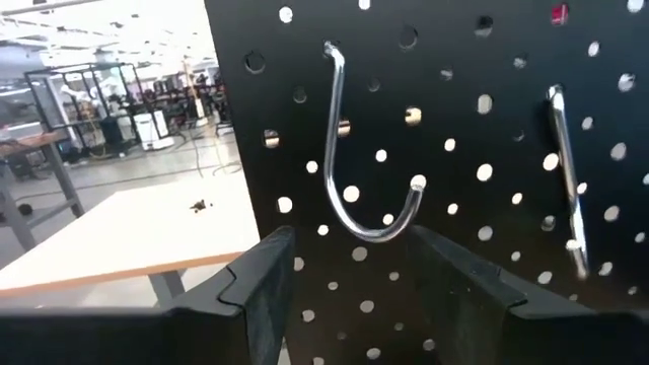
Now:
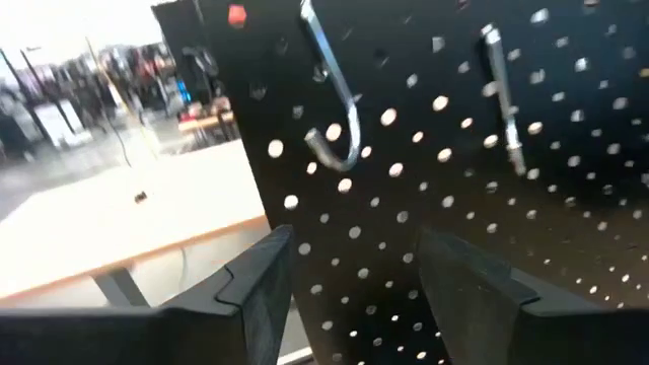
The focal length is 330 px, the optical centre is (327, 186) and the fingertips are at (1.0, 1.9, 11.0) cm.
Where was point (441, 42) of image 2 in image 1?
[489, 103]
